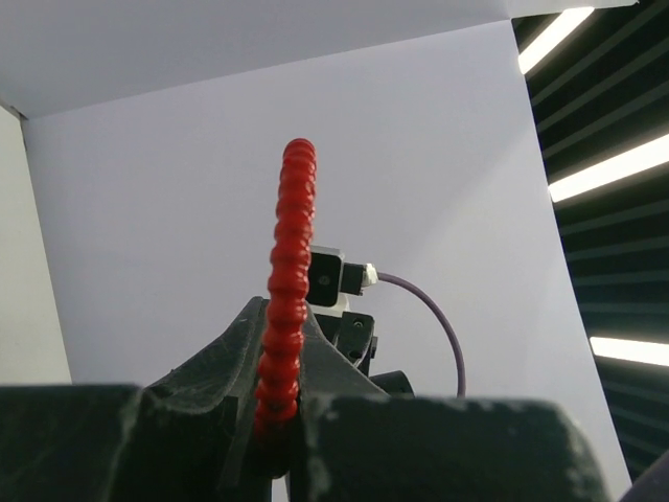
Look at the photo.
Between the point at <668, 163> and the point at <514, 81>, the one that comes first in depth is the point at <514, 81>.
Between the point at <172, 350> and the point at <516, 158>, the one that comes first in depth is the point at <172, 350>.
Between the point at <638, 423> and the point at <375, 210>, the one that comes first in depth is the point at <375, 210>.
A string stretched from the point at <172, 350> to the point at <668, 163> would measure 2036 mm.
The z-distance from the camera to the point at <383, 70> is 881 mm.
